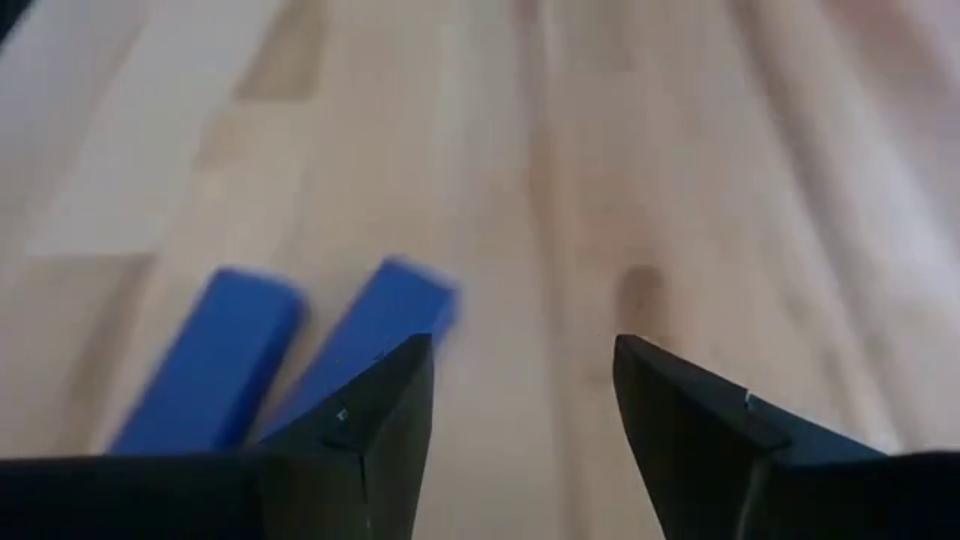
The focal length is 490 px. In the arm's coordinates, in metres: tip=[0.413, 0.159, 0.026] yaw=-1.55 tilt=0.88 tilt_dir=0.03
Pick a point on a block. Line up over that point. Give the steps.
Block: at (191, 417)
Where the gripper would land: (528, 394)
Gap right in the image ≈ -0.083 m
Gap up in the image ≈ -0.011 m
Image right, in the arm's axes = (cos(yaw), sin(yaw)) = (cos(-1.55), sin(-1.55)) = (0.021, -1.000)
Image up, in the arm's axes = (-sin(yaw), cos(yaw)) = (1.000, 0.021)
Move = gap right × image right + gap up × image up = -0.083 × (0.021, -1.000) + (-0.011) × (1.000, 0.021) = (-0.013, 0.083) m
Goal = tip + move = (0.413, 0.159) + (-0.013, 0.083) = (0.400, 0.242) m
Length of the move = √((-0.013)² + 0.083²) = 0.084 m
Lined up already (within 0.02 m)? 0.084 ≥ 0.02, so no
